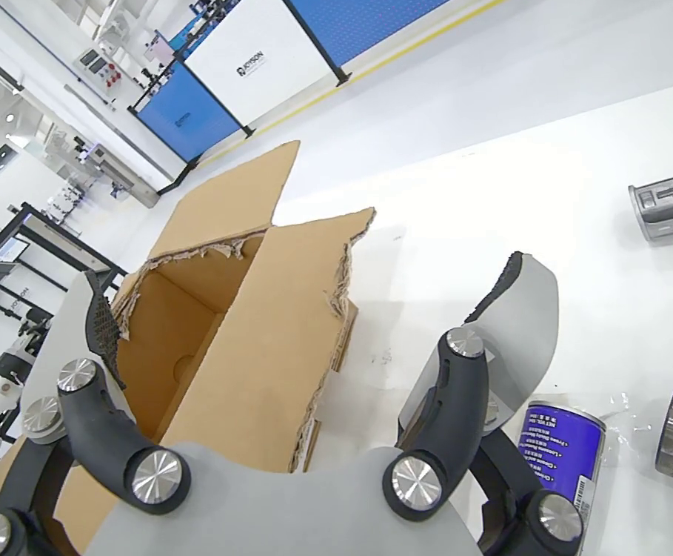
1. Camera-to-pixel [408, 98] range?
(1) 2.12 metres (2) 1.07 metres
1
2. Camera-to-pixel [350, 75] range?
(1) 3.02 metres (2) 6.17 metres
1
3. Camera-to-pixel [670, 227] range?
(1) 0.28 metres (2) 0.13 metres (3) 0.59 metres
1
